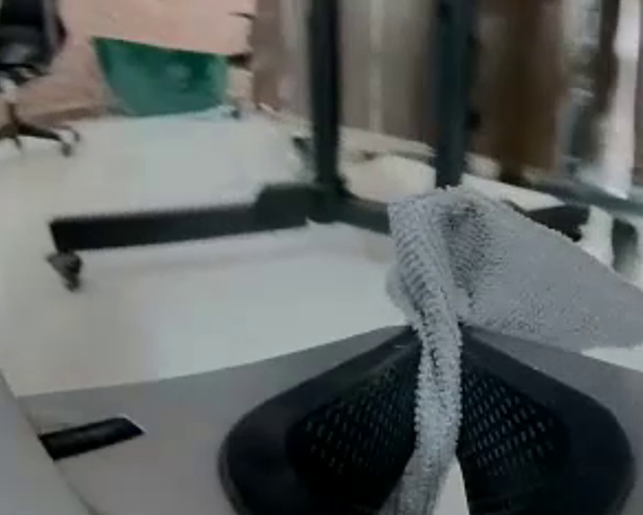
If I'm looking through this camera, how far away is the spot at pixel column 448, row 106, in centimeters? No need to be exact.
That's 34 cm.
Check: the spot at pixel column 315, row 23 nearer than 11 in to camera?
No.
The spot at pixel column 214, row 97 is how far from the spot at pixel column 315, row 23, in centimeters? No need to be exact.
330 cm or so.
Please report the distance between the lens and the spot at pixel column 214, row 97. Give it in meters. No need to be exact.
3.27 m.
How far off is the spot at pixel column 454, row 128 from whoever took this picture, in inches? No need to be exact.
Depth: 14 in.
